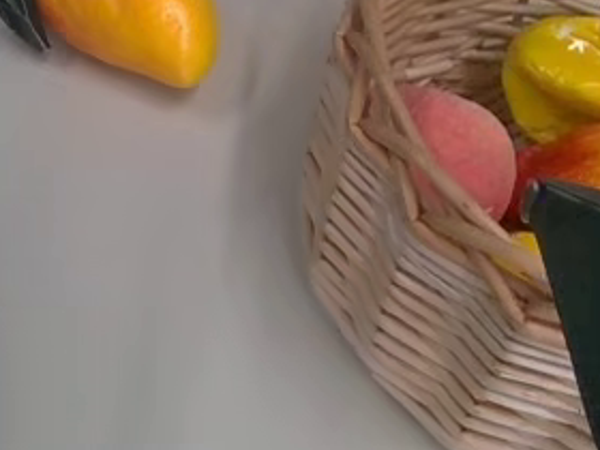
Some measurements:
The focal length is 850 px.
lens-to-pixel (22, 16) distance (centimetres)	32.5
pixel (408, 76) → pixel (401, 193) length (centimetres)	12.1
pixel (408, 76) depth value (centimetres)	32.9
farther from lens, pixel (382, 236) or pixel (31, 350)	pixel (31, 350)
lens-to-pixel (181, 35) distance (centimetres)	32.1
